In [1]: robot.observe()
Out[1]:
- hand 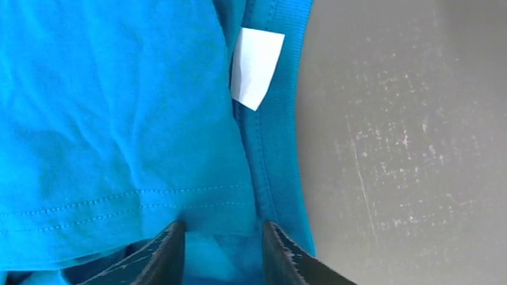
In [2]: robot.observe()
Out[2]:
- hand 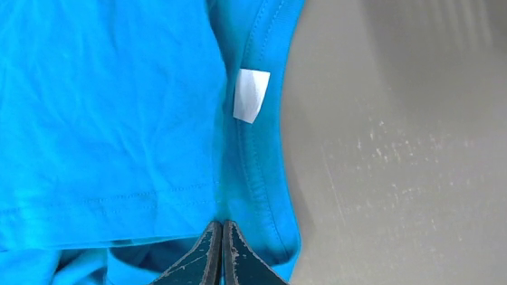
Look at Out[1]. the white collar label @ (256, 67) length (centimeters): 2.7
